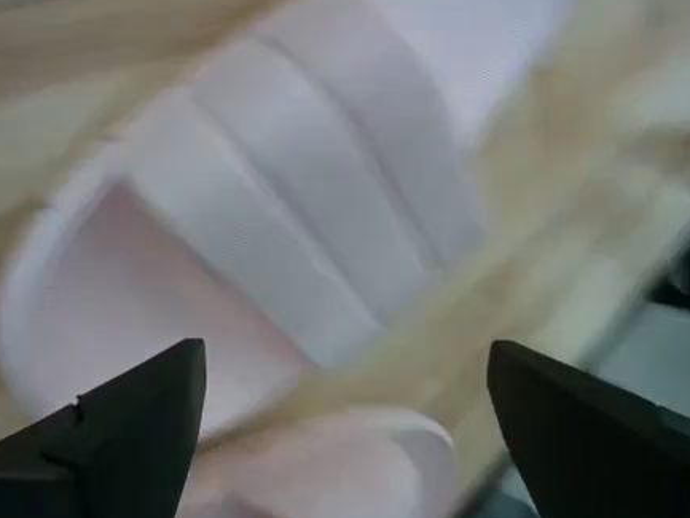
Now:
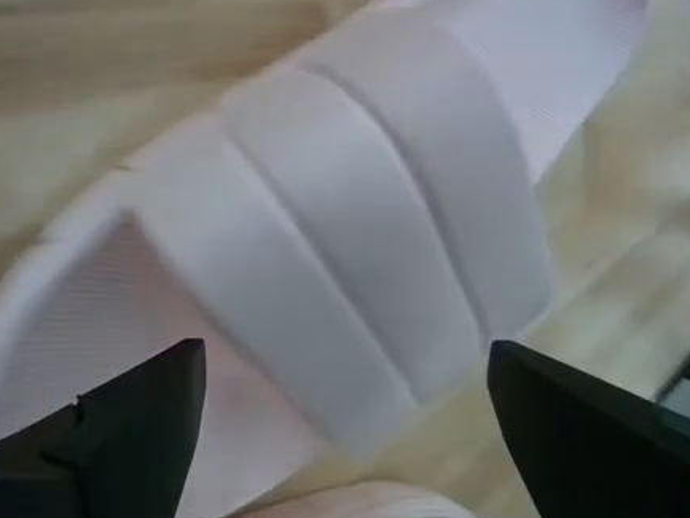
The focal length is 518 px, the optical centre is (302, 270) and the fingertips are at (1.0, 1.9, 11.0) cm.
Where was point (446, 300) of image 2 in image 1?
[398, 232]
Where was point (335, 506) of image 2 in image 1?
[326, 426]
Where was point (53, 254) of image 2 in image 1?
[56, 216]
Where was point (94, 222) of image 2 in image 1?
[90, 188]
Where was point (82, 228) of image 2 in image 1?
[79, 193]
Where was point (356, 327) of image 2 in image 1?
[320, 260]
